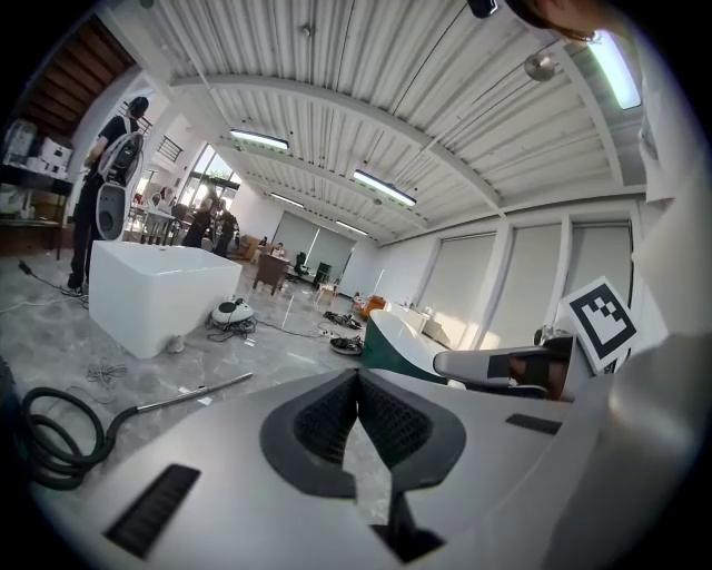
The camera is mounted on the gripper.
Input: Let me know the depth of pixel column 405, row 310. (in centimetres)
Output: ~300.3 centimetres
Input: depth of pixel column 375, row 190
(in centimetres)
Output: ~340.2 centimetres
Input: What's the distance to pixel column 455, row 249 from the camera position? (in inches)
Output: ~125.6 inches
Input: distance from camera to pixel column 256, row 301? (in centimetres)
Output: ~258.6 centimetres
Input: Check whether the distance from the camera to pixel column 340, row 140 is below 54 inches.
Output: no
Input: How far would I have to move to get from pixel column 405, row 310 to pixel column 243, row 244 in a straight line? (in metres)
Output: ~6.156 metres
